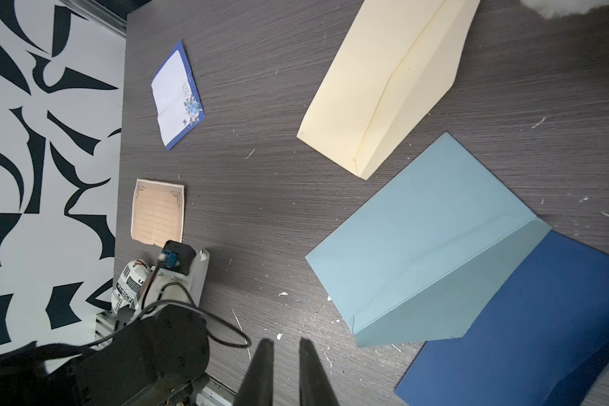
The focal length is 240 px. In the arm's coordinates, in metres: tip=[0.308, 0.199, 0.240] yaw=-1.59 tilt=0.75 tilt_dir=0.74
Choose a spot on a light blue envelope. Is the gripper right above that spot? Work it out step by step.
Light blue envelope: pixel (426, 233)
Where the gripper would land: (395, 269)
Error right in the picture ≈ 0.032 m
Error up in the picture ≈ 0.039 m
Picture right, in the arm's axes = (cos(yaw), sin(yaw)) = (cos(-1.59), sin(-1.59)) = (-0.019, -1.000)
Picture up, in the arm's axes = (-sin(yaw), cos(yaw)) = (1.000, -0.019)
Move = error right × picture right + error up × picture up = 0.032 × (-0.019, -1.000) + 0.039 × (1.000, -0.019) = (0.038, -0.033) m
Goal = tip + move = (0.308, 0.199) + (0.038, -0.033) = (0.346, 0.166) m
Distance to move = √(0.038² + (-0.033)²) = 0.050 m
Lined up (within 0.02 m)? 0.050 ≥ 0.02, so no
